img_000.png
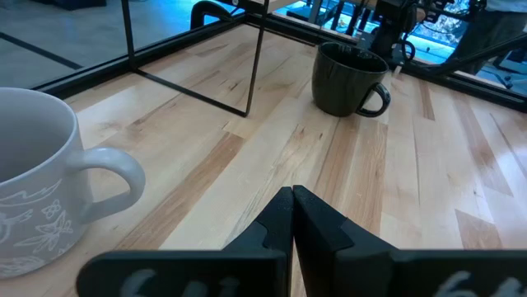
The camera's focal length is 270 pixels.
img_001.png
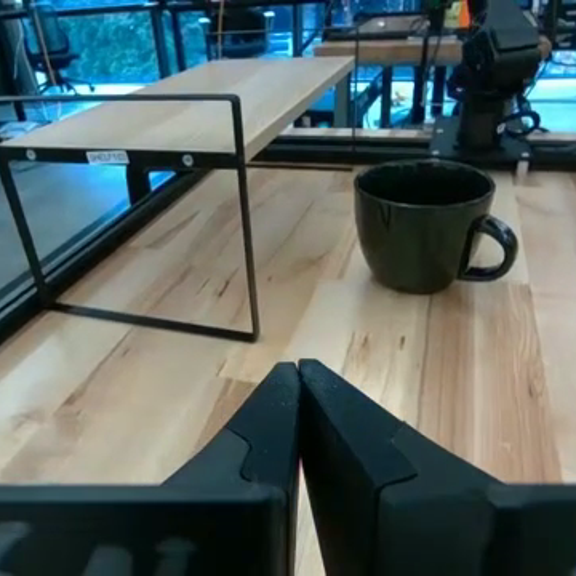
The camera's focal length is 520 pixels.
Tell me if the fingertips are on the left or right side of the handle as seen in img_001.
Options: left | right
left
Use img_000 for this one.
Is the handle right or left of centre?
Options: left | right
left
